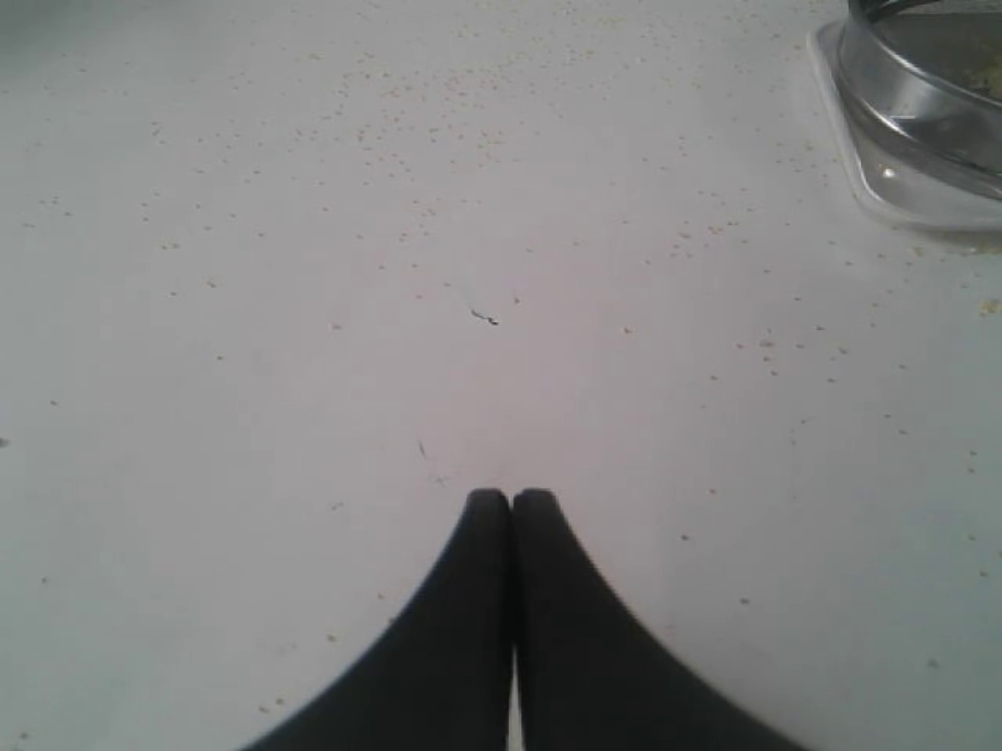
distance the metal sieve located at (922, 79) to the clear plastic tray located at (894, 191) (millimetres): 49
